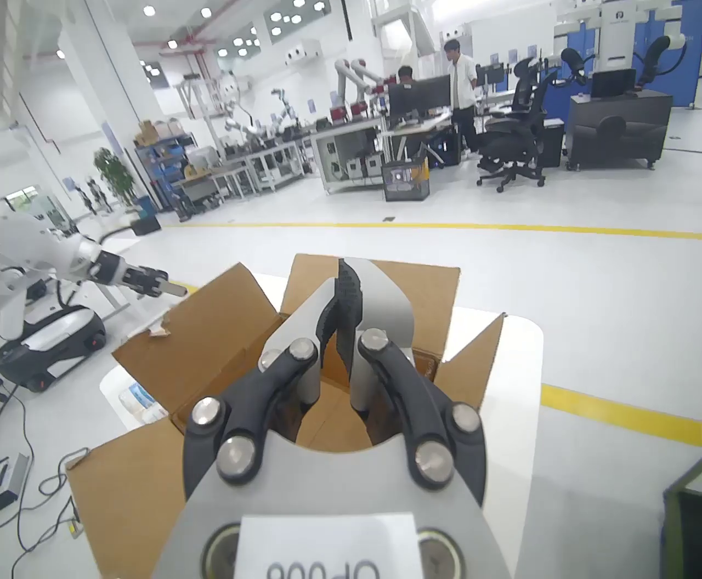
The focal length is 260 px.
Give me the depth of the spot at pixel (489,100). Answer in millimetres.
3451 millimetres
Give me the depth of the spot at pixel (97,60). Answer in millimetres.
3658 millimetres
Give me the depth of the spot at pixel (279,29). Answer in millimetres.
4981 millimetres
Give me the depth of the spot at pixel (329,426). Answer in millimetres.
454 millimetres
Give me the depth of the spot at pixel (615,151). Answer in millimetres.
2132 millimetres
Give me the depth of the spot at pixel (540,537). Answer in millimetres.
644 millimetres
